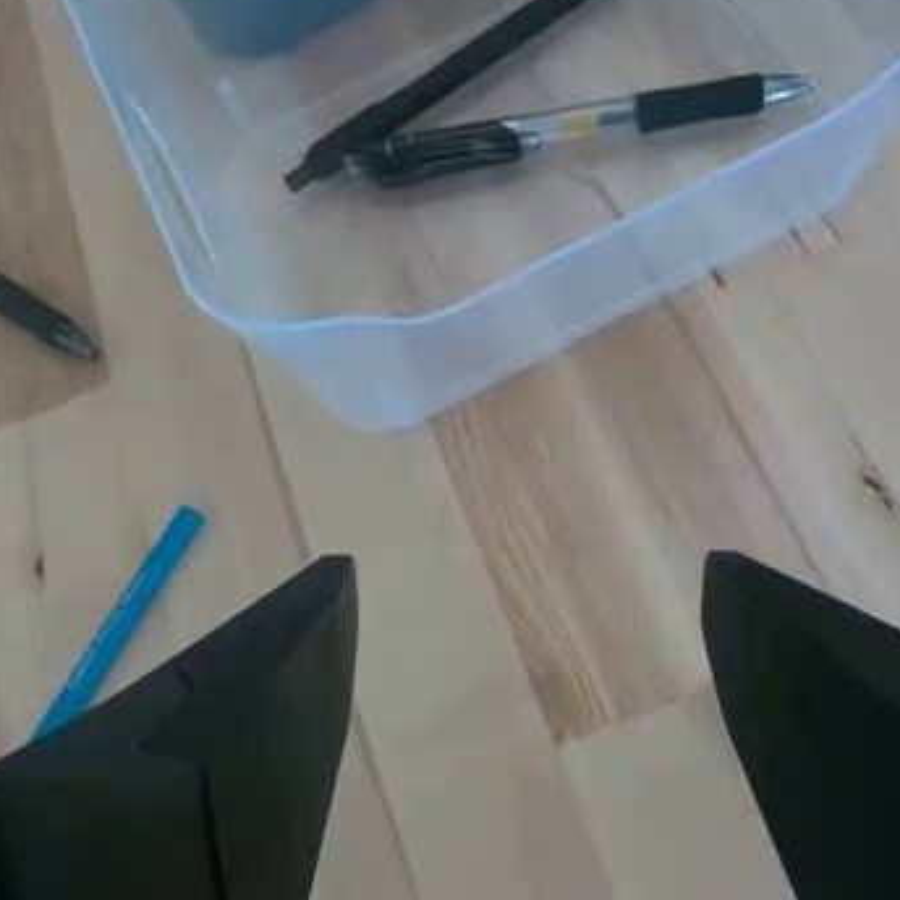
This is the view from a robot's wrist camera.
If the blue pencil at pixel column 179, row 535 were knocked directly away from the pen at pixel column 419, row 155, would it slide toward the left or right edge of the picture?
Left.
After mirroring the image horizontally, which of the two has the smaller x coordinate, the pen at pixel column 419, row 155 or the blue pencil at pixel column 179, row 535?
The pen.
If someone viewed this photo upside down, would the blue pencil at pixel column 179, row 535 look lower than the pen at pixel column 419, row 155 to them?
No.
